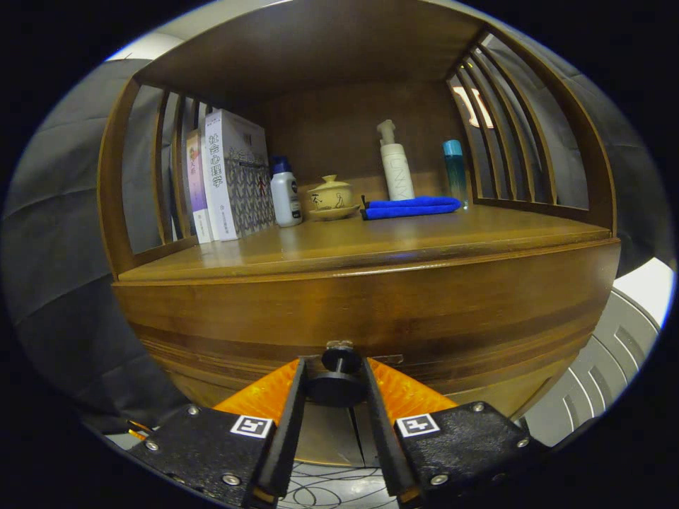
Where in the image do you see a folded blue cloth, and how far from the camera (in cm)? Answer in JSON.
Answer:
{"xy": [411, 206], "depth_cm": 30.8}

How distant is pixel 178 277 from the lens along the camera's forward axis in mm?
162

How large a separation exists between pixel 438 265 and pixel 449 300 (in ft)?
0.10

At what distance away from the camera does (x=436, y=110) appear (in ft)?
1.32

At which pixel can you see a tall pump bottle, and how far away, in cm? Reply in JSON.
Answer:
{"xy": [395, 162], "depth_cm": 37.3}

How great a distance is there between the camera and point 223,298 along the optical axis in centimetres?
15.2

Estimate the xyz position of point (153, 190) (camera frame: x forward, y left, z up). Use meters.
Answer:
(0.253, 0.278, 0.116)

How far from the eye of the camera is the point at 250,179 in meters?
0.37

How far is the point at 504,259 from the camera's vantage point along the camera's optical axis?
0.12 metres

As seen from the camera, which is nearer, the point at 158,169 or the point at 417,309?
the point at 417,309

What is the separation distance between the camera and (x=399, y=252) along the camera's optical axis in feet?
0.44

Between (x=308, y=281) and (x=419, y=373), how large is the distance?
116 mm

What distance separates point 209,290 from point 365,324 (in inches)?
4.60

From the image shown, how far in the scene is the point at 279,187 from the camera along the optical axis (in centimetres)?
35.7

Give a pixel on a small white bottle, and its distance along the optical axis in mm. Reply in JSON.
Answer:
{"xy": [285, 192], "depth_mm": 362}

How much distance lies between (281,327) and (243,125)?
16.14 inches

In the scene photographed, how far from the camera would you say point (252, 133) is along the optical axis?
373 mm

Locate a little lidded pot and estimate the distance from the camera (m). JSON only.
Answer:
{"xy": [332, 196], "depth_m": 0.360}

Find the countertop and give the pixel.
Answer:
[411,237]

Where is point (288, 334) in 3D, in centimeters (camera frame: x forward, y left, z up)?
(15.1, 3.5, -6.4)

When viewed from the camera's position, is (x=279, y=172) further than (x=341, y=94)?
No

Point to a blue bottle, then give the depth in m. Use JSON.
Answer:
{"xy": [455, 166], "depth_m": 0.348}
